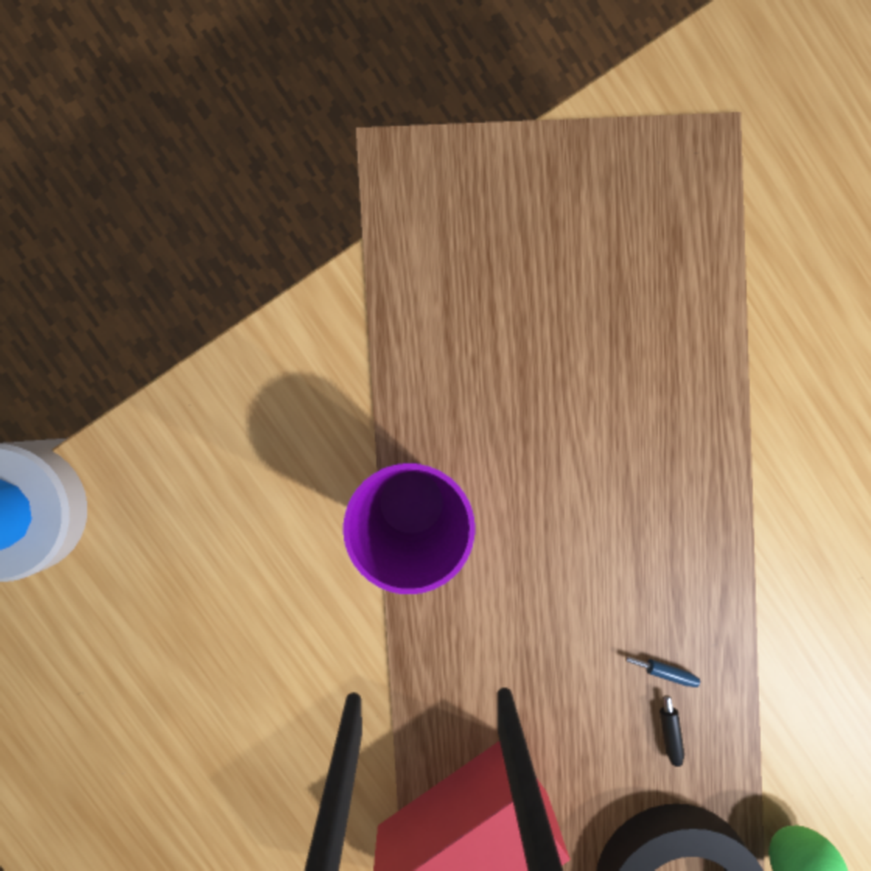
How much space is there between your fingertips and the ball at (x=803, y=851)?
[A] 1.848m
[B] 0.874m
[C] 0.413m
[C]
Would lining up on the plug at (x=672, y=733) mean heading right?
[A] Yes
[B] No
[A]
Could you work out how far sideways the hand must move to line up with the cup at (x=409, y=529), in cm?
left by 1.0cm
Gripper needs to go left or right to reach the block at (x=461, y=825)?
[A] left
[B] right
[B]
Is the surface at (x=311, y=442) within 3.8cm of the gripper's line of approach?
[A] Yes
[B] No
[B]
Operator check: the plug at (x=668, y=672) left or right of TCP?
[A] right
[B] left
[A]
